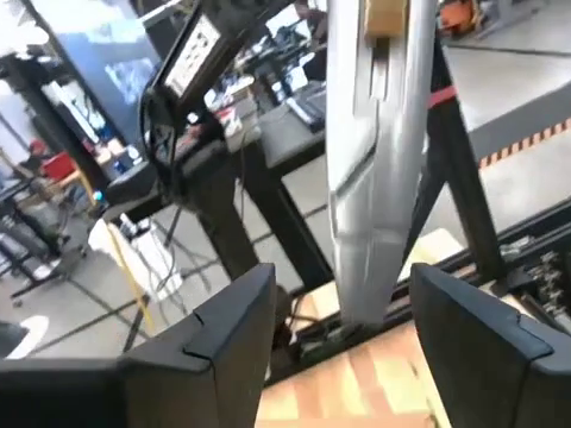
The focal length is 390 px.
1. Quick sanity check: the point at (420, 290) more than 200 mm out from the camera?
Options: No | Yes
No
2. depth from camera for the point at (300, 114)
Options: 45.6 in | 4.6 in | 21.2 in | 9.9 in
45.6 in
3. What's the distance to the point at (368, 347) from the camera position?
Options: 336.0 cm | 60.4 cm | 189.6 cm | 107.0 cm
60.4 cm
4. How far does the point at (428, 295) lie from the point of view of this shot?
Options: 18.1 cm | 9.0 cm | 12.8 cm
9.0 cm
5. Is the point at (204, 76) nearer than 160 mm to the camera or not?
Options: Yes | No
No
